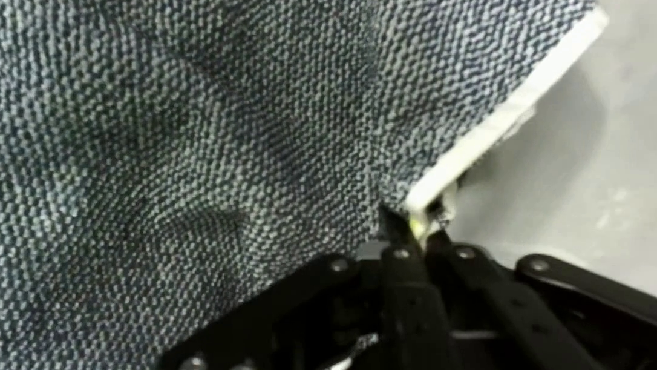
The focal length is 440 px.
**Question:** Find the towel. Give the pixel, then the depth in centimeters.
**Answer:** column 197, row 135, 16.6 cm

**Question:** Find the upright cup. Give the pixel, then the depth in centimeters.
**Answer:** Not in frame

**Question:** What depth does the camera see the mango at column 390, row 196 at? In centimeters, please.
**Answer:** Mango not visible

